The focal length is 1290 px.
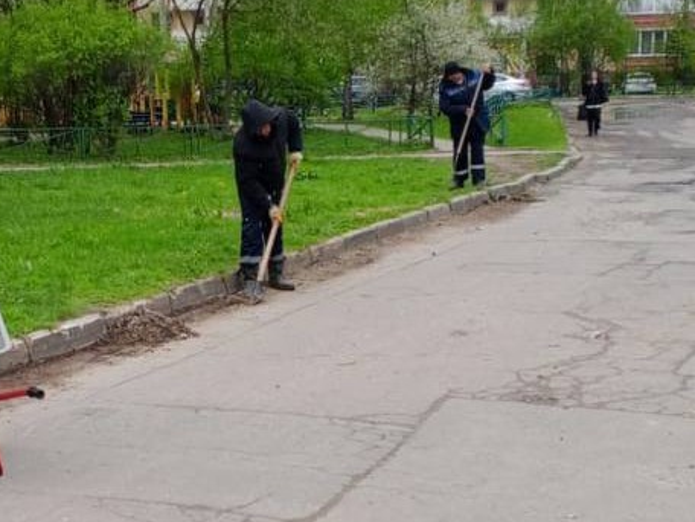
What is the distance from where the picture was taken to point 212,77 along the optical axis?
103ft

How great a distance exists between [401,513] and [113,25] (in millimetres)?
20760

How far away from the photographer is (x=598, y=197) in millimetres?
18642

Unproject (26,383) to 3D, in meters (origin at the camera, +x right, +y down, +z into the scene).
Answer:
(-2.01, 0.77, 7.92)

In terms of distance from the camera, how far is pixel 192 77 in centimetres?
3128

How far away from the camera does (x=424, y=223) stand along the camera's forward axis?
1597cm

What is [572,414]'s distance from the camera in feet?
22.7

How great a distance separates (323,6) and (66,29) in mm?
5939

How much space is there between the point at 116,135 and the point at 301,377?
63.7 ft

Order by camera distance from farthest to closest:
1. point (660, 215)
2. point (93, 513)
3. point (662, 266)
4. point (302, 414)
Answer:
point (660, 215), point (662, 266), point (302, 414), point (93, 513)

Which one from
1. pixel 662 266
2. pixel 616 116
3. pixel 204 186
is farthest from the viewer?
pixel 616 116

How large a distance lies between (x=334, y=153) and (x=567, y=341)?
18.5m

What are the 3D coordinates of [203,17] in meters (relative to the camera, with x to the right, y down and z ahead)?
(-3.57, -6.02, 31.86)

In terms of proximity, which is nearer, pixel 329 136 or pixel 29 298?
pixel 29 298

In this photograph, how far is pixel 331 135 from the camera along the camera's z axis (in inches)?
1272

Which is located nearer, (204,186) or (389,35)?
(204,186)

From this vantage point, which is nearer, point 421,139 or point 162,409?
point 162,409

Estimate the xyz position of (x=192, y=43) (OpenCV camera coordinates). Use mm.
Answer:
(-3599, -5057, 29903)

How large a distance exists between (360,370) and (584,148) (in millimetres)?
21921

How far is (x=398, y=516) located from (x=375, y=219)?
33.1ft

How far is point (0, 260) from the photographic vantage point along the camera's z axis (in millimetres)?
11448

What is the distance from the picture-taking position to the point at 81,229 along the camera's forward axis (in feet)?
44.6

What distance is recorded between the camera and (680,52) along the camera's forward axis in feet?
239
